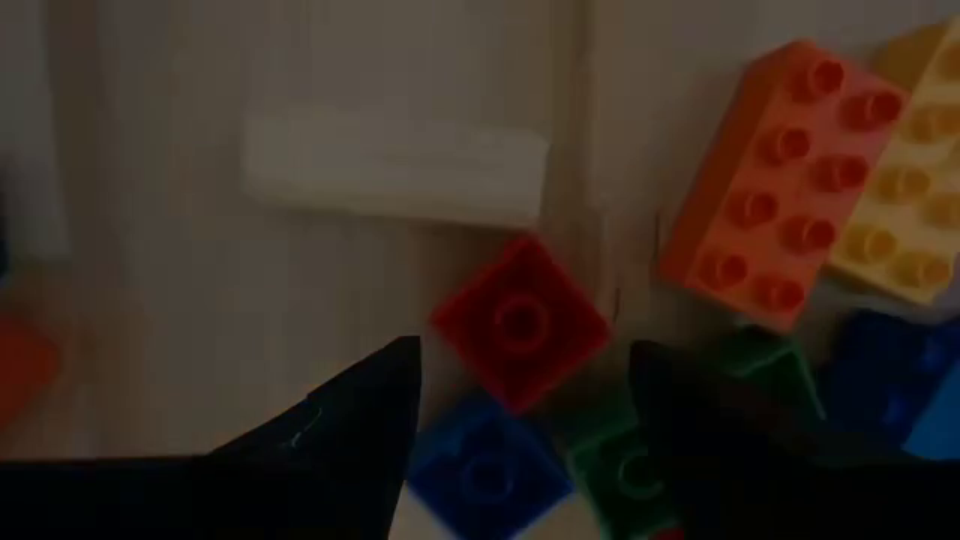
Input: Horizontal alignment with the yellow block at pixel 897,246 requires moving which way, left or right?
Output: right
Input: what in-plane offset gets the end effector aligned with the small blue block at pixel 488,479 in the wrist cam view
(in inches)
Output: left by 0.4 / down by 1.4
Input: Does the end effector have to travel left to line up with the orange block at pixel 815,111? (yes/no)
Output: no
Input: What's the remaining forward stroke to the yellow block at pixel 897,246, in inches? Digits only.
Output: 0.8
Input: Looking at the wrist camera feed, what's the up/down separation between the yellow block at pixel 897,246 and the gripper's pointing line, in inches?
Output: up by 0.8
Input: how far in front of the tool tip is the small red block at pixel 525,329, along the approach
(in inches) Digits only.
Output: 0.4
Input: How far does the orange block at pixel 815,111 lie from the point of view of this shot, in inches? Digits only.
Output: 4.5
